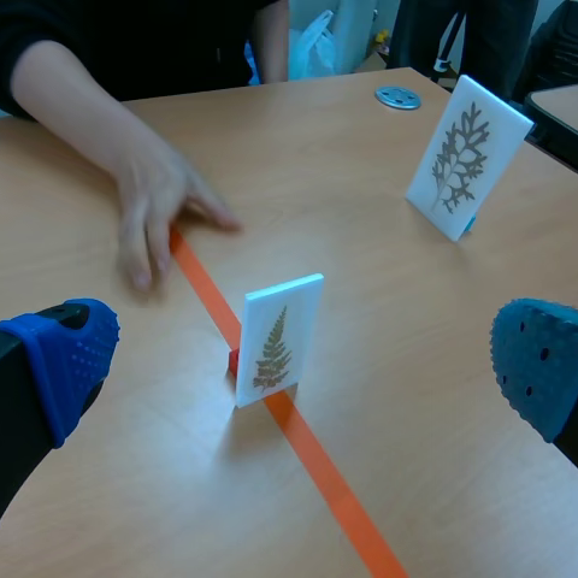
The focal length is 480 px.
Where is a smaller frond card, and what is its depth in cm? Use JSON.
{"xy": [478, 135], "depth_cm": 46.1}
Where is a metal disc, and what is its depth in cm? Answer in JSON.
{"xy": [396, 96], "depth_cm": 73.1}
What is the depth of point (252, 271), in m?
0.446
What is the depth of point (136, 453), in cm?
31.9
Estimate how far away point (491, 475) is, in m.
0.343
